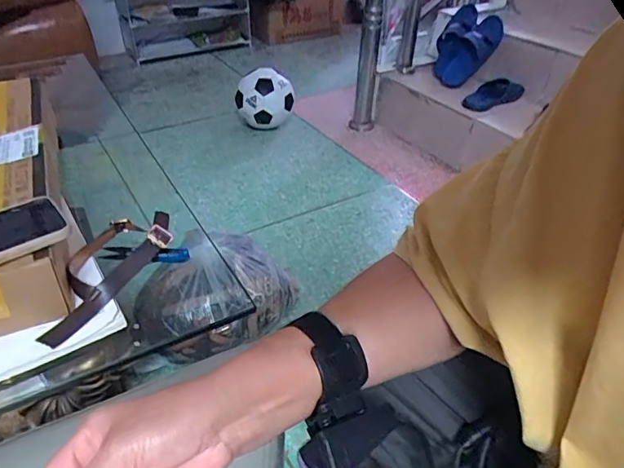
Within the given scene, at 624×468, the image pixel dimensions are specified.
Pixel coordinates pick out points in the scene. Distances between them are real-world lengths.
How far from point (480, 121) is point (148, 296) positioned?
3.729 feet

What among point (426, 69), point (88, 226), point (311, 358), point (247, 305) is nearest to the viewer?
point (311, 358)

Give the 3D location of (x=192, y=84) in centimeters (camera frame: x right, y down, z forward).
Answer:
(-61.1, -76.5, 244.3)

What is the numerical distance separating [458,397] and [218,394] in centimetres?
20.7

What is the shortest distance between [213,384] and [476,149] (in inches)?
55.10

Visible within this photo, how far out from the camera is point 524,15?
5.872ft

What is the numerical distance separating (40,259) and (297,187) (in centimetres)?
110.4

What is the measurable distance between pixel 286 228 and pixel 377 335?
38.26 inches

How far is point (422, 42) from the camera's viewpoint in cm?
182.2

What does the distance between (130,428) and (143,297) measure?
23.67 inches

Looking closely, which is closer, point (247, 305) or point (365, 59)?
point (247, 305)

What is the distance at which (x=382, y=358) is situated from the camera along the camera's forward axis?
1.134 feet

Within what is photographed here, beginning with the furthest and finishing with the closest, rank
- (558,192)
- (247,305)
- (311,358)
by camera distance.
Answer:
1. (247,305)
2. (311,358)
3. (558,192)

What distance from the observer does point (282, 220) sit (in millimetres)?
1332

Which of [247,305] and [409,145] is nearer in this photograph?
[247,305]

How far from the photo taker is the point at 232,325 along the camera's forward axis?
2.981 feet

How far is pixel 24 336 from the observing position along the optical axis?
0.432 meters

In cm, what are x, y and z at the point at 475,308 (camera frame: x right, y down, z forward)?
(11.0, 5.1, 33.6)

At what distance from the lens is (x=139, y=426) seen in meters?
0.265

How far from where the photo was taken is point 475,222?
0.332 metres

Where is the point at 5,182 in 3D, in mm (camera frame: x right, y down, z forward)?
(-334, -56, 507)

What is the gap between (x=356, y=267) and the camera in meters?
1.223

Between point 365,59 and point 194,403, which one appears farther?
point 365,59
